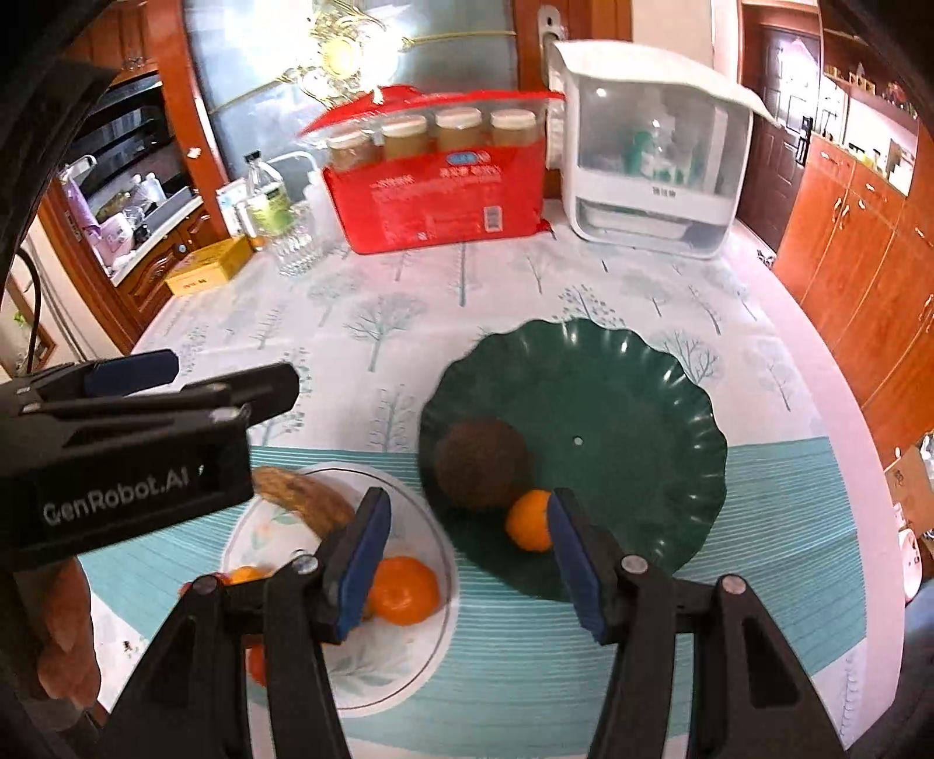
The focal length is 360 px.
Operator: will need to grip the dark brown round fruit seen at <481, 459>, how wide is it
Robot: 6.1 centimetres
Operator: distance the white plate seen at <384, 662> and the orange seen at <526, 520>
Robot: 13.9 centimetres
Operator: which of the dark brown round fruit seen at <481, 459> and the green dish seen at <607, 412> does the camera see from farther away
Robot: the green dish
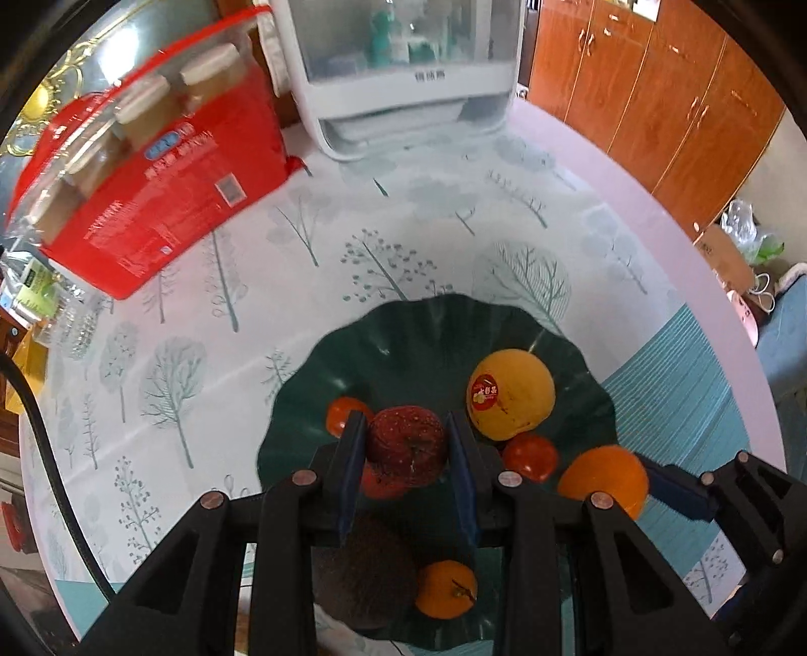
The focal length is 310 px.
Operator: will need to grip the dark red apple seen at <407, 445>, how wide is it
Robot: 3.0 centimetres
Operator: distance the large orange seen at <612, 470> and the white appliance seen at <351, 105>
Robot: 33.8 centimetres
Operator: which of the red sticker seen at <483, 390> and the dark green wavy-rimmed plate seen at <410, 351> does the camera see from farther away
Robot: the dark green wavy-rimmed plate
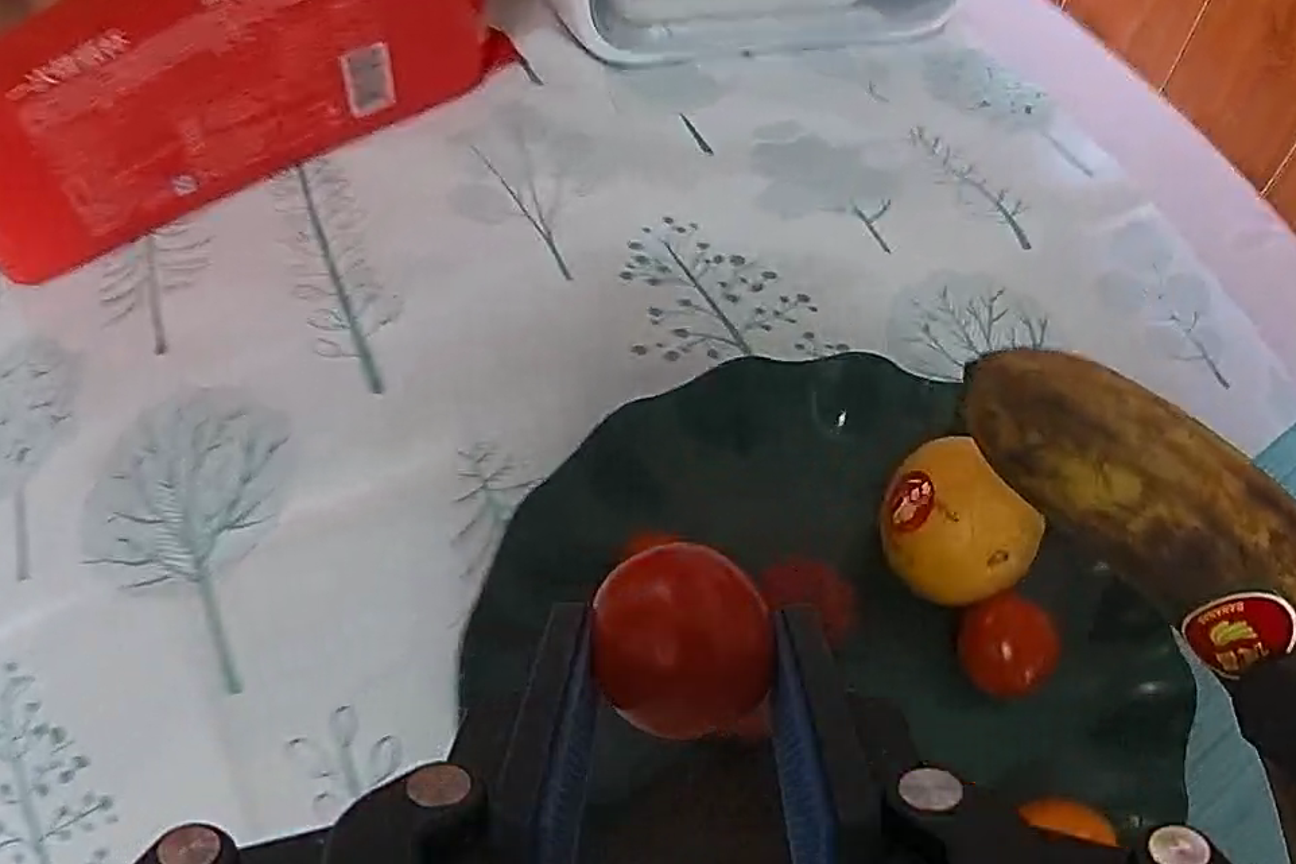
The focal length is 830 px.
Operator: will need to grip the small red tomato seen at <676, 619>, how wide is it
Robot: 2.5 centimetres
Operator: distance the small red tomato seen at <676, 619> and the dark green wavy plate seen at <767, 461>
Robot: 18.2 centimetres
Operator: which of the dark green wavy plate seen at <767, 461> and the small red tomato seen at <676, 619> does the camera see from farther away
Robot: the dark green wavy plate
